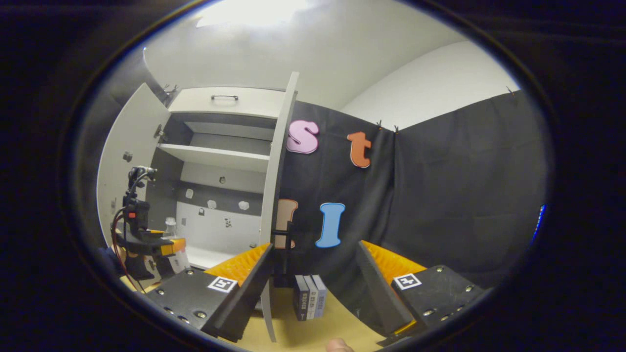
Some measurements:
How far away from the viewer does pixel (391, 235) sit? Answer in millimetres. Leave out the unit.
861
Less than 700 millimetres from the camera: is that where pixel (414, 75) is?
no
Which is closer: pixel (360, 137), pixel (403, 71)?
pixel (360, 137)
